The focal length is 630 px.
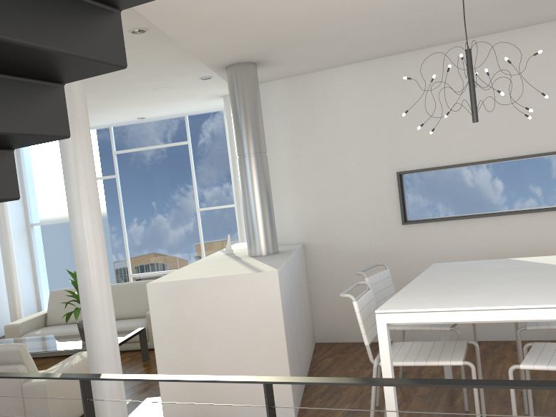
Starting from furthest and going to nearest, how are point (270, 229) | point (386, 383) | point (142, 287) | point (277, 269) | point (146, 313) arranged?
1. point (142, 287)
2. point (146, 313)
3. point (270, 229)
4. point (277, 269)
5. point (386, 383)

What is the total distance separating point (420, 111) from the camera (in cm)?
484

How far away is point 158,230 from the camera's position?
8.09 metres

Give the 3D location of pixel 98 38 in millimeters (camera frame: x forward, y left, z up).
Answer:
(1744, 495, 467)

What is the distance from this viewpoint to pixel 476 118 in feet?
10.2

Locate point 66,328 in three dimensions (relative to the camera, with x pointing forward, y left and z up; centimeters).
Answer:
(595, 202, -115)

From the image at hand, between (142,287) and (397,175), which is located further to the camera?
(142,287)

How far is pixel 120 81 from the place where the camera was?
18.1ft

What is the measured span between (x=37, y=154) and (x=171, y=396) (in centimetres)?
568

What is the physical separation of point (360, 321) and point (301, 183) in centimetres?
250

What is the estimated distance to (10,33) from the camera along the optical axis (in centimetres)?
145

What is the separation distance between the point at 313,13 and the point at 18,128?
6.96ft

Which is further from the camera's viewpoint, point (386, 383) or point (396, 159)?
point (396, 159)

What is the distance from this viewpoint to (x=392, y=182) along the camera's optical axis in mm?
4950

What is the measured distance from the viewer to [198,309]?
3483 mm

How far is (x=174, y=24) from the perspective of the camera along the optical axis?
3.34 metres

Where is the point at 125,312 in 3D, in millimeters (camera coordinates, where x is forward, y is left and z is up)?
(6204, 1515, -1031)

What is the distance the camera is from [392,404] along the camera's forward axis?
2.58 meters

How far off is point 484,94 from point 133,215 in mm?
4899

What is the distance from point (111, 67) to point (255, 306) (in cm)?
191

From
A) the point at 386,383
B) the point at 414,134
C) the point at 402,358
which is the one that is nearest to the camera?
the point at 386,383

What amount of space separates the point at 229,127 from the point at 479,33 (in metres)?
3.05

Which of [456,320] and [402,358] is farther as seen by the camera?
[402,358]
